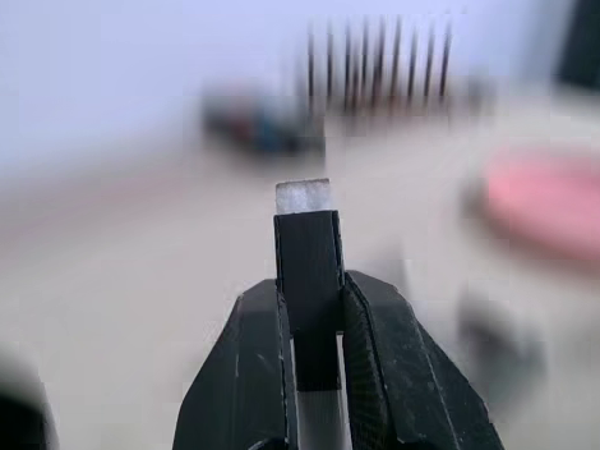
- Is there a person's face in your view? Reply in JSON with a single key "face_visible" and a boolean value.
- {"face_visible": false}
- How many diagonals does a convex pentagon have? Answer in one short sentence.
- A convex pentagon has five diagonals.
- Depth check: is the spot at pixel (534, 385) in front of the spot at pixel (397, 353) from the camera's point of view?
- No
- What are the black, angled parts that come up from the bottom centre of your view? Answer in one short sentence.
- They are the fingers of my gripper.
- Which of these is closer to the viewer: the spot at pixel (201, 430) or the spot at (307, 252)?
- The spot at pixel (201, 430)
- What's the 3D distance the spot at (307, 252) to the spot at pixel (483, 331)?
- Approximately 268 millimetres
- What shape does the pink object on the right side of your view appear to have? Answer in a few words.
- Rounded, like a disc or oval
